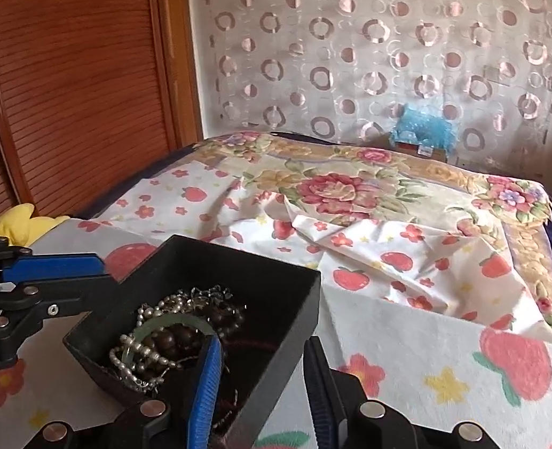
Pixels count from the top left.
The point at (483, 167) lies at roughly 165.4 cm from the camera.
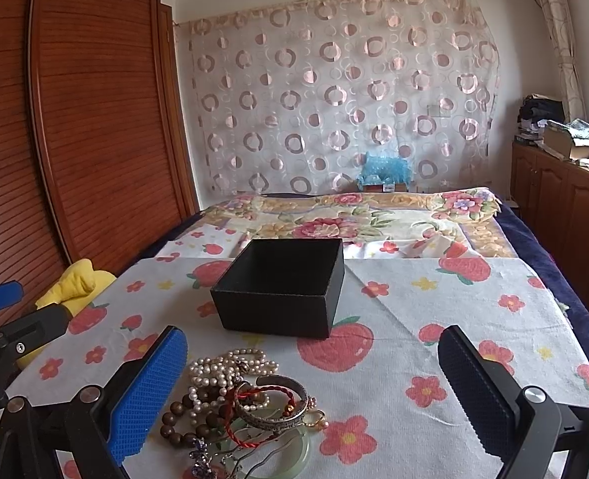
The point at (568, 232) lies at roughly 113.4 cm from the camera.
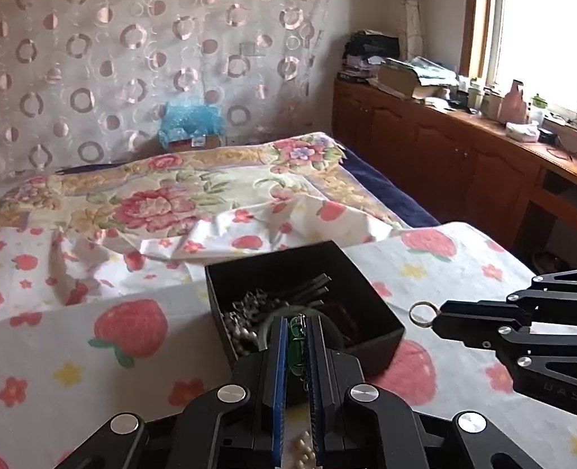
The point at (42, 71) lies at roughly 139.6 cm from the camera.
